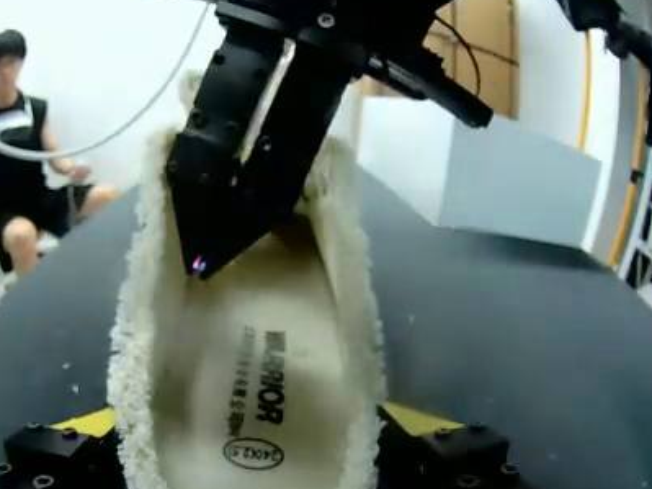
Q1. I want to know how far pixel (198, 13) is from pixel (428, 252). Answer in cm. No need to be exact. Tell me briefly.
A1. The straight-line distance between pixel (198, 13) and pixel (428, 252) is 153 centimeters.

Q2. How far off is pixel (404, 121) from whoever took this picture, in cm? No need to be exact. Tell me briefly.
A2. In this image, the depth of pixel (404, 121) is roughly 47 centimeters.

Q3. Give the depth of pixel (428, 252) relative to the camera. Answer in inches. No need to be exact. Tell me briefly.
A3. The camera sees pixel (428, 252) at a depth of 12 inches.

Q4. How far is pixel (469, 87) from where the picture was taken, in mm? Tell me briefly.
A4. Pixel (469, 87) sits 1379 millimeters from the camera.

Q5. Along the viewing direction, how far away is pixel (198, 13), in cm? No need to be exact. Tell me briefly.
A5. The camera is separated from pixel (198, 13) by 123 centimeters.

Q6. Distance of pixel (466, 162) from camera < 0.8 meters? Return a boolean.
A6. True

